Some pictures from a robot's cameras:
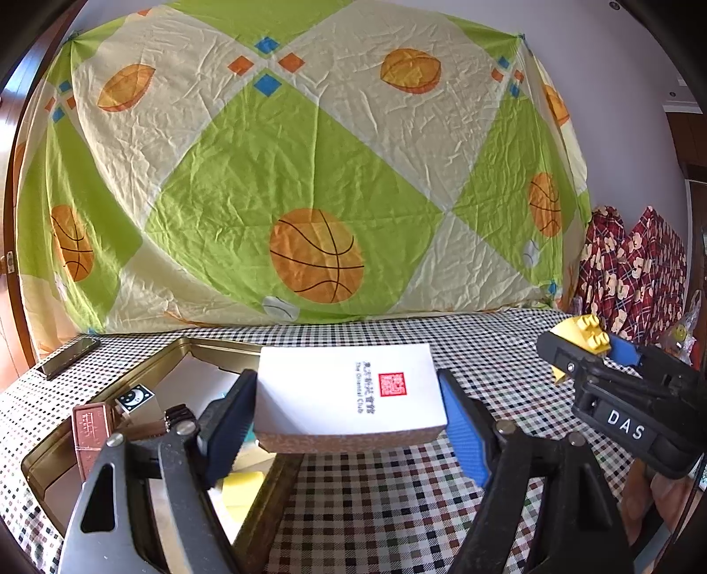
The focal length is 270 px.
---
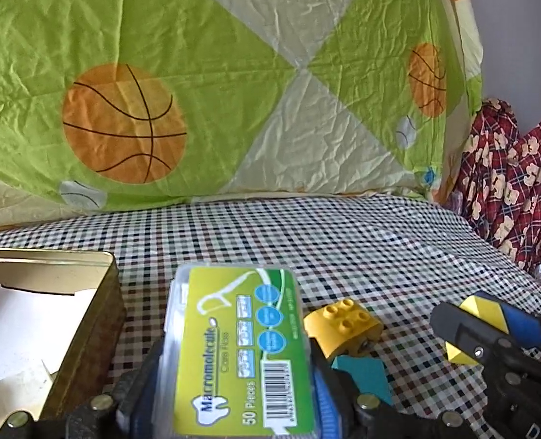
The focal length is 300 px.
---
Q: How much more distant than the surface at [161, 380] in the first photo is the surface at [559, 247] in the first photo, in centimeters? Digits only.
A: 24.6
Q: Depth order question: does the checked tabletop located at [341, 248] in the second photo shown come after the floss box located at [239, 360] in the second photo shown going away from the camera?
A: yes
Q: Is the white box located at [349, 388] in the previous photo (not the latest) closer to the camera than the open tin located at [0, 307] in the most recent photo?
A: yes
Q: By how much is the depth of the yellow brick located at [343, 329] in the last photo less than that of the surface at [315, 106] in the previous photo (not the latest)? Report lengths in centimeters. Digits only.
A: 18.7
